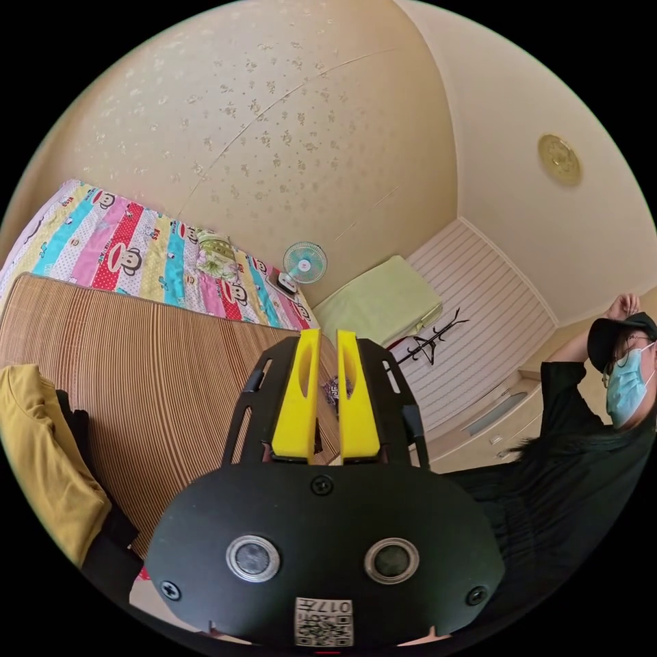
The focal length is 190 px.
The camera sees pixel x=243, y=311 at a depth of 43.3 in.
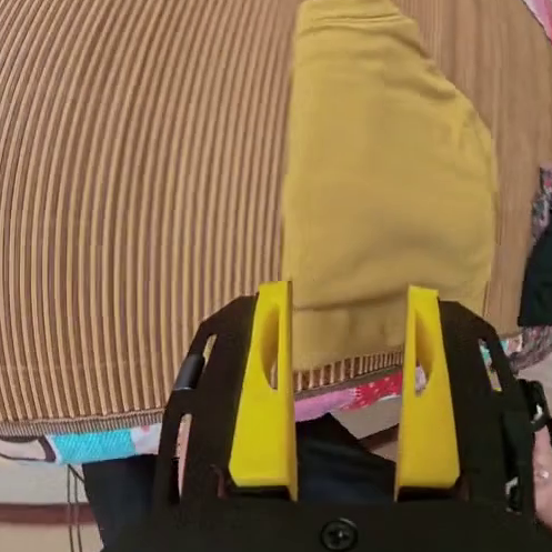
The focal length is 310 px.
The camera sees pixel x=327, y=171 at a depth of 10.7 in.
